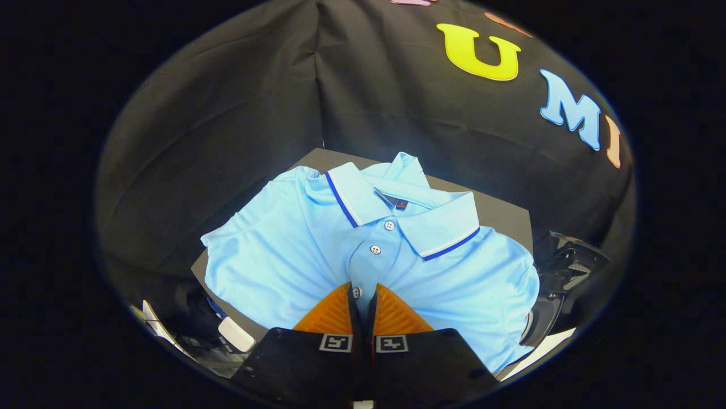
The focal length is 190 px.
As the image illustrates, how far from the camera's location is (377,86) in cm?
53.5

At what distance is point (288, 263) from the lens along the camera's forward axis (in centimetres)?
17.9

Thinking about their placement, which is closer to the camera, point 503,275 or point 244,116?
point 503,275

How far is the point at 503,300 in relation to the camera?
133 millimetres

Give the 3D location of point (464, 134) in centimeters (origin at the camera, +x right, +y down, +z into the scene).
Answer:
(36.0, -33.4, 57.3)

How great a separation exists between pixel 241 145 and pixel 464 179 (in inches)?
34.91

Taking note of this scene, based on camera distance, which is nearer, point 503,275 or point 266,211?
point 503,275

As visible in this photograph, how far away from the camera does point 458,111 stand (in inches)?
20.49

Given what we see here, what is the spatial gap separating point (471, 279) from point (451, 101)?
662 mm

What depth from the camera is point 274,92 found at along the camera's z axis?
18.24 inches

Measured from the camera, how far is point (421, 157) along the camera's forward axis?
718 mm

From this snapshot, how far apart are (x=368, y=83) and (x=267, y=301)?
0.763 meters

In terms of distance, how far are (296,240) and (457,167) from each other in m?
0.702

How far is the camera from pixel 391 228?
0.667 ft

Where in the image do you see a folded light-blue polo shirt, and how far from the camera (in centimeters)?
(283, 249), 18.9 centimeters

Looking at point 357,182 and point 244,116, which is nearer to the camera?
point 357,182

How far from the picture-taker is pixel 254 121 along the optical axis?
0.486 metres

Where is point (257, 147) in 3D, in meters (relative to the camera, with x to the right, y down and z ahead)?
(-0.407, -0.273, 0.559)
